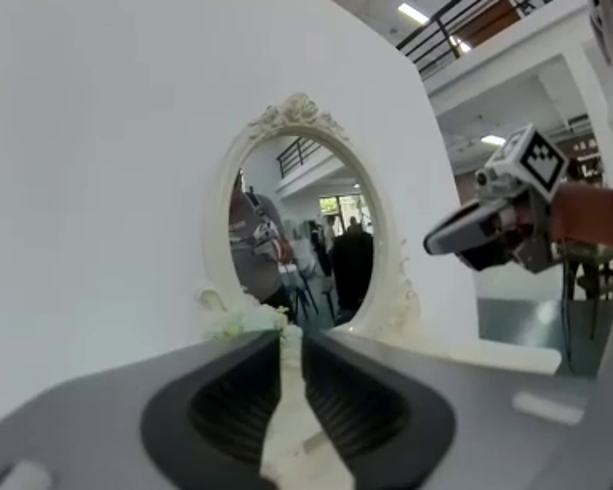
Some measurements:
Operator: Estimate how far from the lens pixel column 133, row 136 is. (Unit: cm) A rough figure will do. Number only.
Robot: 42
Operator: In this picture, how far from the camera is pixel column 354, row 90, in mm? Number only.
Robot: 795
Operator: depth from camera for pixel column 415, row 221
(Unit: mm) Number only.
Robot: 885
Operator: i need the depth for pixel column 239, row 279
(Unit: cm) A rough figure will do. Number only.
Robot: 52
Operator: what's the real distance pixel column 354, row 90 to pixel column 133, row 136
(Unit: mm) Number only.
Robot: 769
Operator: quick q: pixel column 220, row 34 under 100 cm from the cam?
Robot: yes
